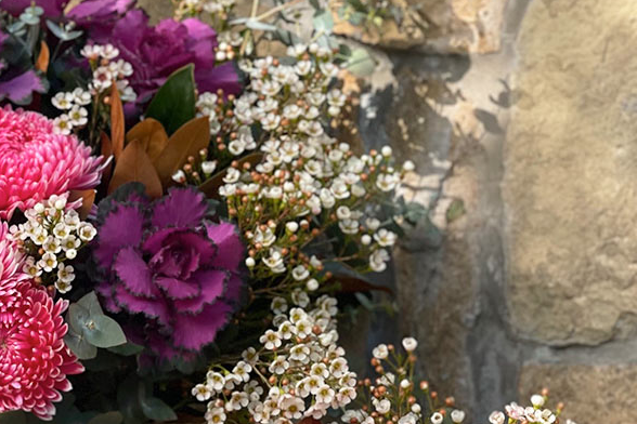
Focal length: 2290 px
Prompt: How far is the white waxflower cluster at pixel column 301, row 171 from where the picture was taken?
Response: 1.5 meters

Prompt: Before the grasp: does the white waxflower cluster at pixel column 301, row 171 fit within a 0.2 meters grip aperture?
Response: Yep

